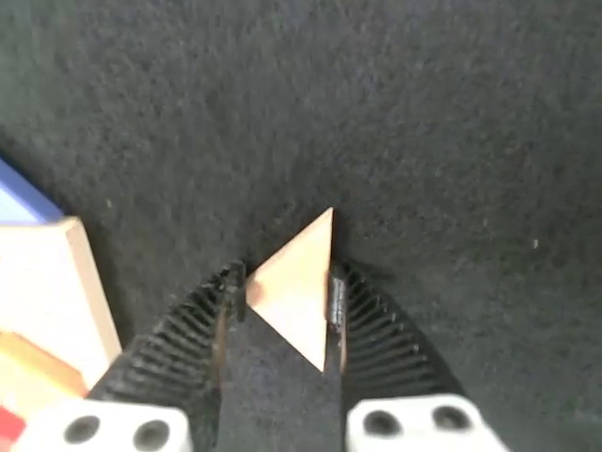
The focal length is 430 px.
the surface at [530, 198] distance from viewpoint (mm) = 109
the tan triangle at [303, 269] distance from viewpoint (mm) = 116
the surface at [152, 198] distance from viewpoint (mm) = 113
the surface at [32, 142] distance from viewpoint (mm) = 108
the surface at [232, 274] distance from viewpoint (mm) = 113
